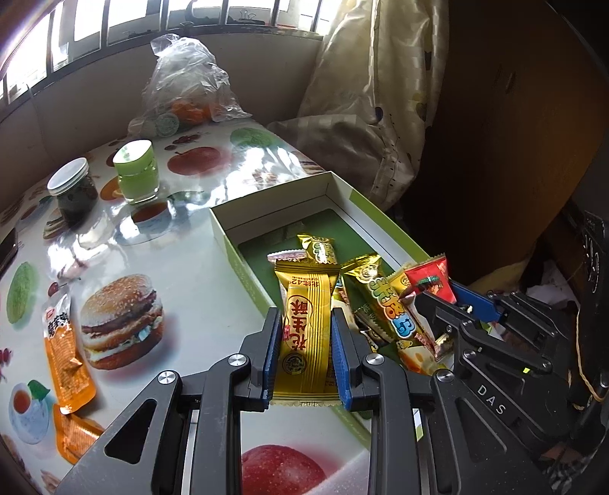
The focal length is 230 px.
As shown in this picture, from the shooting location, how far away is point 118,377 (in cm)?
12.1

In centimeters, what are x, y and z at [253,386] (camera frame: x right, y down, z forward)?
(-1.7, 4.5, 7.0)

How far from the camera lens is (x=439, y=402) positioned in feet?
0.17

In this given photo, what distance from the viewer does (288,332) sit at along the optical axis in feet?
0.35

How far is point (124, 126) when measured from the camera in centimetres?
33.7

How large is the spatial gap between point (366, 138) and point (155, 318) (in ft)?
1.93

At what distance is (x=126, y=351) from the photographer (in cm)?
13.6

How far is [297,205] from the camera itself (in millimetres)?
257

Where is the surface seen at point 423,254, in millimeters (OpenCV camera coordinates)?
(113, -1, 200)

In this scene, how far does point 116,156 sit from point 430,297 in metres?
0.34

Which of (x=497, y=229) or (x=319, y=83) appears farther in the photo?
(x=497, y=229)

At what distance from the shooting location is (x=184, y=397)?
0.202 ft

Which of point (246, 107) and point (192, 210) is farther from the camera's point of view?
point (246, 107)

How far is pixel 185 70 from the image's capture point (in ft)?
0.85

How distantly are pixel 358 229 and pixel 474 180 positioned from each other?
695 millimetres

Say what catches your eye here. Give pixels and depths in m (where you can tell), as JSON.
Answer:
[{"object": "orange packet", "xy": [63, 343]}, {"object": "green-rimmed box", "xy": [232, 235]}, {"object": "dark jar", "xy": [72, 190]}, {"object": "green jar", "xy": [135, 171], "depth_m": 0.200}, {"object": "gold snack packet", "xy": [306, 324], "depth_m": 0.110}, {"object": "plastic bag", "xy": [187, 95], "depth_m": 0.294}]

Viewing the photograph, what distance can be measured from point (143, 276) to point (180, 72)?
1.113 feet
